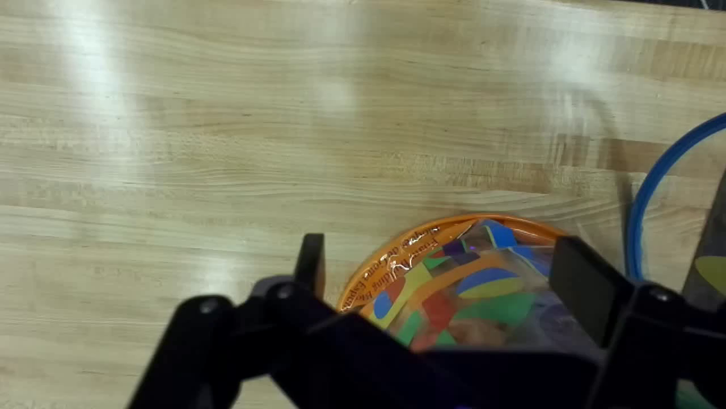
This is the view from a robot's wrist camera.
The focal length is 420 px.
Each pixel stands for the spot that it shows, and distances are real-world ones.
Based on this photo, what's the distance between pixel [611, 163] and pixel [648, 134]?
approx. 0.035 meters
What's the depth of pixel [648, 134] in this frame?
approx. 0.342 meters
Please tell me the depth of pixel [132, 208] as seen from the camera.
approx. 0.358 meters
